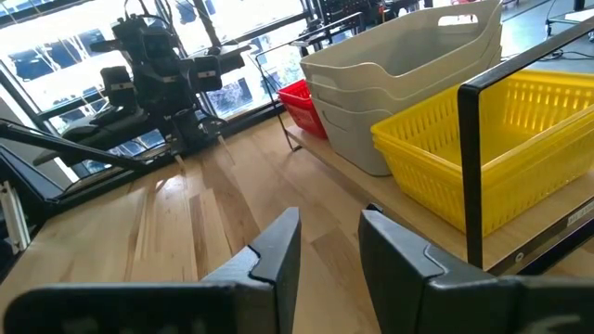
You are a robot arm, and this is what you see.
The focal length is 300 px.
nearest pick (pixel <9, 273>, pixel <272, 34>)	pixel <9, 273>
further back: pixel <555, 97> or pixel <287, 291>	pixel <555, 97>
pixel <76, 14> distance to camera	3.002 m
